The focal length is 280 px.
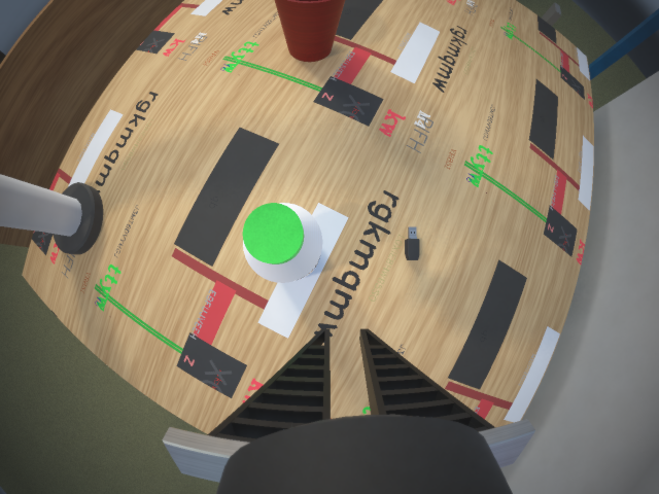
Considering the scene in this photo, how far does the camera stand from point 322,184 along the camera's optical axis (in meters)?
0.28

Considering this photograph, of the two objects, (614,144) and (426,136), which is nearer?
(426,136)

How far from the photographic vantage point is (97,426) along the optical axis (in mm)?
1029

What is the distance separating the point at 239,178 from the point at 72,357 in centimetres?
174.2

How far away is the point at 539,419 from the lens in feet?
1.14

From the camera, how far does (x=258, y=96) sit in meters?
0.29

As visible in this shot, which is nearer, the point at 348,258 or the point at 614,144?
the point at 348,258

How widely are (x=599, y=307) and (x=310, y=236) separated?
536 mm

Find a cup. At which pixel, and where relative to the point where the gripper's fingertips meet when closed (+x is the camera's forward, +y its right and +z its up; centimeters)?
(309, 27), offset (10.5, -2.7, 26.5)

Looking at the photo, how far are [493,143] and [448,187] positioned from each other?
0.10 meters

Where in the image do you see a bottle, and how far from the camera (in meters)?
(281, 241), 0.135 meters

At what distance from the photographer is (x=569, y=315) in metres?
0.40

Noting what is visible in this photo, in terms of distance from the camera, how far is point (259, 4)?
0.30 m

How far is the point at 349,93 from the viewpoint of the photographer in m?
0.29

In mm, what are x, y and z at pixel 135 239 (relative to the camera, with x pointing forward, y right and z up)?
(265, -217, 9)

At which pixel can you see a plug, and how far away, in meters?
(412, 245), 0.270 meters

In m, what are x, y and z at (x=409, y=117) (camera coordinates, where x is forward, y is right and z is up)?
(0.295, 0.092, 0.149)

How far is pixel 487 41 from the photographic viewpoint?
1.049 feet

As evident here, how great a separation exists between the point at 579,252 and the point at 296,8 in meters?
0.46
